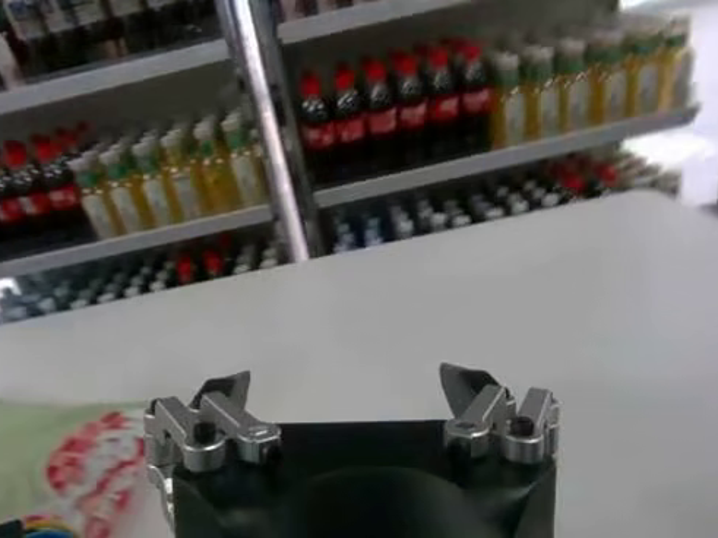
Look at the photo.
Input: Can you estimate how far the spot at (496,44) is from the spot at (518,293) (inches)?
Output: 40.5 in
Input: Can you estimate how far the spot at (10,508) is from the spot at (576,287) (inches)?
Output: 19.6 in
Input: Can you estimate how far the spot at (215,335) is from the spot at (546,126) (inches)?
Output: 36.4 in
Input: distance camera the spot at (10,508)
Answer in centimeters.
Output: 33.7 cm
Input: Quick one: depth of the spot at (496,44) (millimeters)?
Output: 1277 mm
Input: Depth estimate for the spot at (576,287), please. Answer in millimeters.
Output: 461 mm
